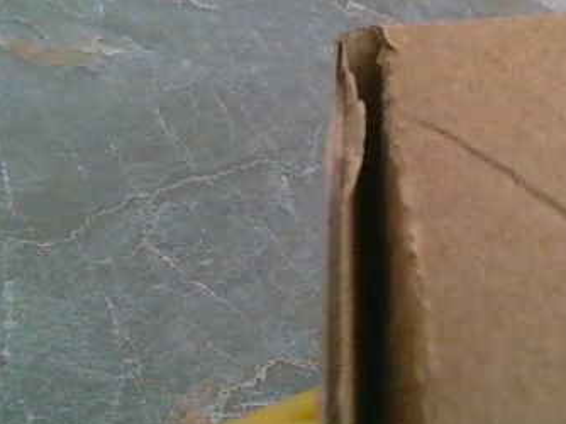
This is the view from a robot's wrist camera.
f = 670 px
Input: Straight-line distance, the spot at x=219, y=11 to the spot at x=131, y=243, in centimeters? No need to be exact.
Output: 10 cm
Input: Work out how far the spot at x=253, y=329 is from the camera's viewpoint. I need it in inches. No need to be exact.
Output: 7 in
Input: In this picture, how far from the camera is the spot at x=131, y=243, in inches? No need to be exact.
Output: 6 in
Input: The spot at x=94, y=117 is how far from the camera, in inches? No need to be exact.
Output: 7 in
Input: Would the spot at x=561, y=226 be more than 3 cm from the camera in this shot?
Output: yes
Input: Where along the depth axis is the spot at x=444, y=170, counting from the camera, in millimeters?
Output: 63 mm
